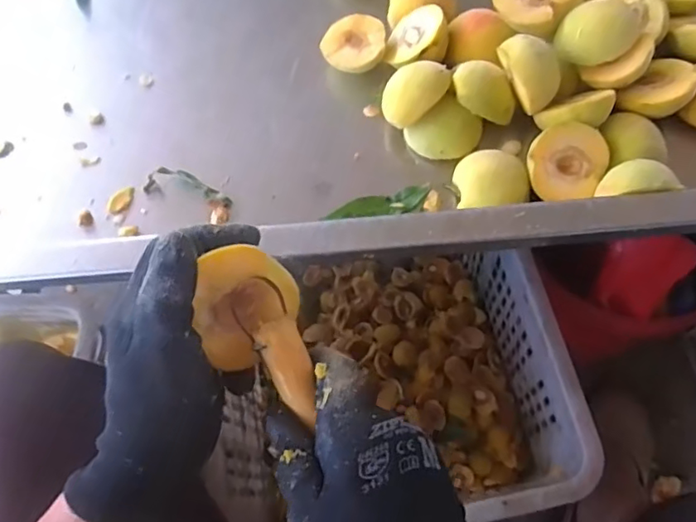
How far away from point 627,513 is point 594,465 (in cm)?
13.8

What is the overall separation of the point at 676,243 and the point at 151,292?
43.6cm

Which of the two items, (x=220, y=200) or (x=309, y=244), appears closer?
(x=309, y=244)

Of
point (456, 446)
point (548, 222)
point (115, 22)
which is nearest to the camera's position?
point (548, 222)

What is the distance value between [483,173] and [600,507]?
0.400 meters

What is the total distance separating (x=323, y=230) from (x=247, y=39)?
244mm

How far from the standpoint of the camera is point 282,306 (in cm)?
30.1

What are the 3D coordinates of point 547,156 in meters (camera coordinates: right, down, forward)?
(0.146, -0.077, 0.411)

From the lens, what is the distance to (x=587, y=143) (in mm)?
410

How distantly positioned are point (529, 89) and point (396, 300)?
0.400 meters

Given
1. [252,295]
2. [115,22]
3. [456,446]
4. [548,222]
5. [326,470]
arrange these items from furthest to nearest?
[456,446]
[115,22]
[548,222]
[252,295]
[326,470]

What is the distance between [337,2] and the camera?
542mm

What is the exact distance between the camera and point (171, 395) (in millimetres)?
260

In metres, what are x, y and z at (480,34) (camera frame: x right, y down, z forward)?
(0.108, -0.185, 0.458)

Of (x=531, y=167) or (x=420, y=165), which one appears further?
(x=420, y=165)

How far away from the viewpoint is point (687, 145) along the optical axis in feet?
1.452

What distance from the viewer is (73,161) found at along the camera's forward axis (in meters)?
0.488

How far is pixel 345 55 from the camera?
48.3 cm

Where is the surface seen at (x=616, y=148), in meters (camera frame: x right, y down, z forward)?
(0.200, -0.084, 0.414)

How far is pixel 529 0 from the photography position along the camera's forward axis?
1.467 feet

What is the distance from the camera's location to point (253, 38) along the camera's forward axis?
20.81 inches

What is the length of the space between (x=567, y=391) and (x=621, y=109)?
0.241 meters
